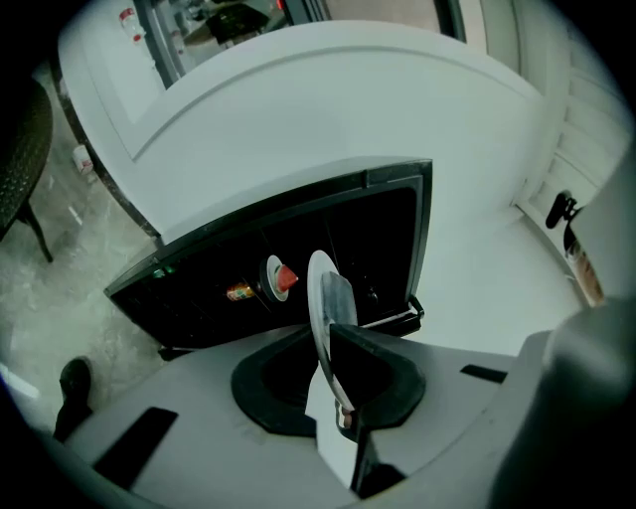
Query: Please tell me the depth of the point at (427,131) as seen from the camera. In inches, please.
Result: 15.6 in
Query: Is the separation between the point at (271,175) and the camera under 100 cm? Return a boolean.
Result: true
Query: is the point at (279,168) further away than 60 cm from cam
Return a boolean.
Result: false
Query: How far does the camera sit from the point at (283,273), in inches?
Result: 17.8 in
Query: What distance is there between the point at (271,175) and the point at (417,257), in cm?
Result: 46.4 cm
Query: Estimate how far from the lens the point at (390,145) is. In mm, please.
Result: 436 mm
